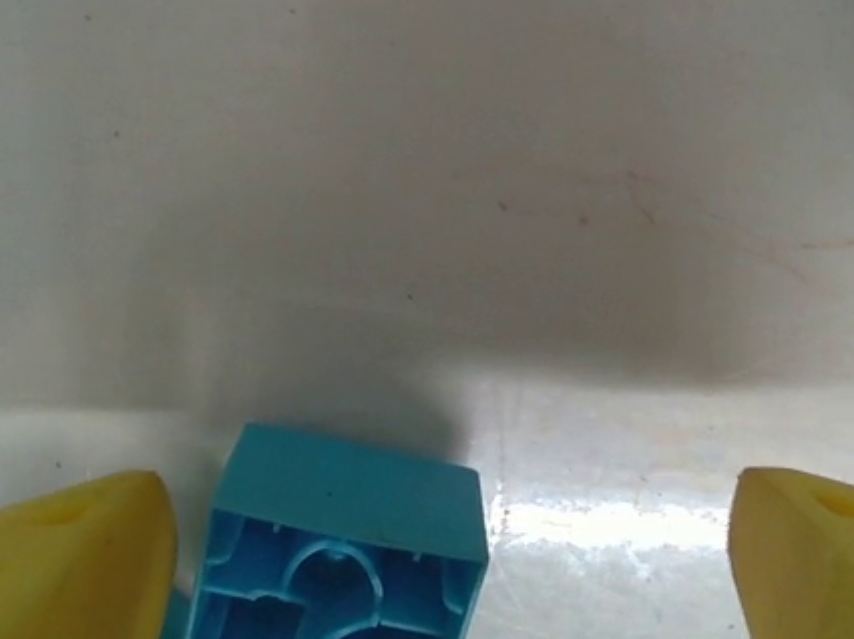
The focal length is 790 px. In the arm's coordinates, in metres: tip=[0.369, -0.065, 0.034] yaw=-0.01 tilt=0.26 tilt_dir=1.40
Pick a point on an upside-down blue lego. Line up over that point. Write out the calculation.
Upside-down blue lego: at (332, 571)
Going straight down, the gripper lands at: (450, 511)
Gap right in the image: about -0.014 m
Gap up in the image: about -0.005 m
Image right, in the arm's axes = (cos(yaw), sin(yaw)) = (cos(-0.01), sin(-0.01)) = (1.000, -0.010)
Image up, in the arm's axes = (-sin(yaw), cos(yaw)) = (0.010, 1.000)
Move = gap right * image right + gap up * image up = -0.014 * (1.000, -0.010) + (-0.005) * (0.010, 1.000) = (-0.014, -0.005) m
Target = tip + move = (0.369, -0.065) + (-0.014, -0.005) = (0.355, -0.070) m
Distance to move = sqrt((-0.014)^2 + (-0.005)^2) = 0.015 m
Lined up before moving (within 0.02 m)? 0.015 < 0.02, so yes
